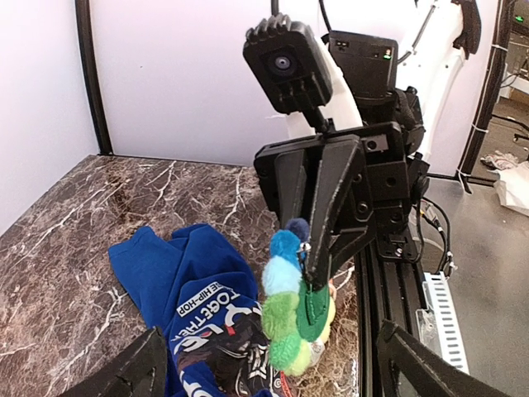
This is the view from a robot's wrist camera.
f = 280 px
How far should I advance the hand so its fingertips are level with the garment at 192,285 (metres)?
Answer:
0.177 metres
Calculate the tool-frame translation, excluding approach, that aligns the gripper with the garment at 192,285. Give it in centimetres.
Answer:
Left by 8.2 centimetres, then down by 13.1 centimetres
